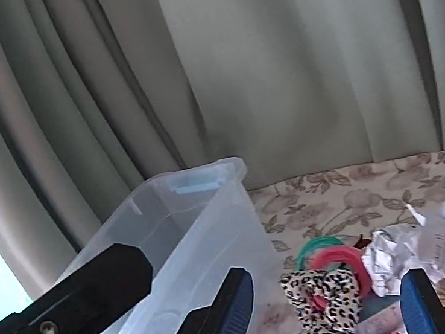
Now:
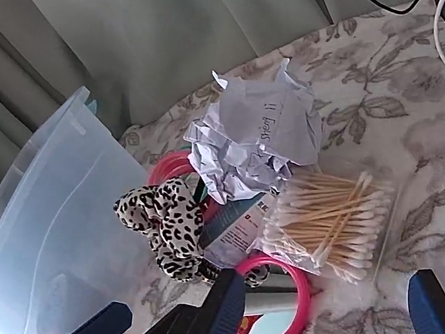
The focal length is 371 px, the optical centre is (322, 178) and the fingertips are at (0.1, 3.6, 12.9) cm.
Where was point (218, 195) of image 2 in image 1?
[381, 290]
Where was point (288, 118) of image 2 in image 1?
out of view
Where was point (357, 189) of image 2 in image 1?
out of view
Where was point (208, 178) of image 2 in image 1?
[379, 277]
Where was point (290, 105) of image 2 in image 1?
out of view
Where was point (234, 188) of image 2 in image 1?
[394, 287]
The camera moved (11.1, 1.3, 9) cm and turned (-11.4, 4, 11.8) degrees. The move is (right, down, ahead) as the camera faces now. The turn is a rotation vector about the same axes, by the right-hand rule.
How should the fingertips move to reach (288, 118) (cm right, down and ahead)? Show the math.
In image 1: out of view, so can't triangulate
Estimated depth ≈ 22.3 cm
Right of the camera = (x − centre x) × depth / focal length = (288 − 322) × 22.3 / 371 = -2.0 cm
Down from the camera = (y − centre y) × depth / focal length = (118 − 178) × 22.3 / 371 = -3.6 cm
Offset = (right, down, depth) − fingertips = (-2.0, -3.6, 22.3) − (0.1, 3.6, 12.9) = (-2.1, -7.2, 9.4) cm
Between the fingers? no
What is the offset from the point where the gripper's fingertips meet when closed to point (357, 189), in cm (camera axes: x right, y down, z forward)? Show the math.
In image 1: out of view, so can't triangulate
Estimated depth ≈ 24.2 cm
Right of the camera = (x − centre x) × depth / focal length = (357 − 322) × 24.2 / 371 = 2.3 cm
Down from the camera = (y − centre y) × depth / focal length = (189 − 178) × 24.2 / 371 = 0.7 cm
Offset = (right, down, depth) − fingertips = (2.3, 0.7, 24.2) − (0.1, 3.6, 12.9) = (2.2, -2.9, 11.3) cm
Between the fingers? no
